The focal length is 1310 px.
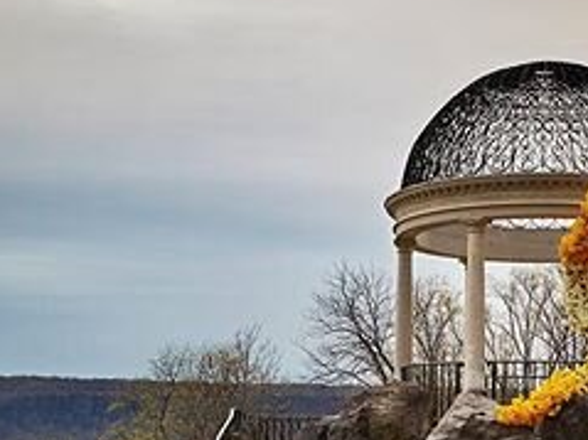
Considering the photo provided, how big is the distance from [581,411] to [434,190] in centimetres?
633

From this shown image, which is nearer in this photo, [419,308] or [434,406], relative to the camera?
[434,406]

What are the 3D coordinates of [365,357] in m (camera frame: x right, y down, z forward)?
(2.40, 4.62, 44.40)

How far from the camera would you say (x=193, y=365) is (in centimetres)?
4949

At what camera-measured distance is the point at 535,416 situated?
58.0 feet

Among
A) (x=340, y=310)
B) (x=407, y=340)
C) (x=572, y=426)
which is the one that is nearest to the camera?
(x=572, y=426)

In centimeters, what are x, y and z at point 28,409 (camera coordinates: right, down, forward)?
(-1291, 919, 6430)

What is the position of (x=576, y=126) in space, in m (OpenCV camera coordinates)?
(5.06, -1.67, 23.46)

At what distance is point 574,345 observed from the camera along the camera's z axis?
48126 millimetres

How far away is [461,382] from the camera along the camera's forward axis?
24.2 meters

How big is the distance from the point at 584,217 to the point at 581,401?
11.8 ft

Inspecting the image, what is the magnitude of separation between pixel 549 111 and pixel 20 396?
149 feet

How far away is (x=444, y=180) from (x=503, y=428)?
20.9 ft

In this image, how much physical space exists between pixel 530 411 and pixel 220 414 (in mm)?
26544

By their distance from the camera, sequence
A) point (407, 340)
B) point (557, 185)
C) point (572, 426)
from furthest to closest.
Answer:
1. point (407, 340)
2. point (557, 185)
3. point (572, 426)

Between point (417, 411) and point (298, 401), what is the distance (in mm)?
31203

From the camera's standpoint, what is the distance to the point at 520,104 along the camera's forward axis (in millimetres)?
23924

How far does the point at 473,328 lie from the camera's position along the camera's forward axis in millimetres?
23234

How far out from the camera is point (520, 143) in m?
23.5

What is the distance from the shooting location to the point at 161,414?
147 ft

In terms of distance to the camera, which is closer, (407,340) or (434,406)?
(434,406)

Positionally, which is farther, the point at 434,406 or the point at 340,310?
the point at 340,310

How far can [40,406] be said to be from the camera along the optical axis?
65078 mm
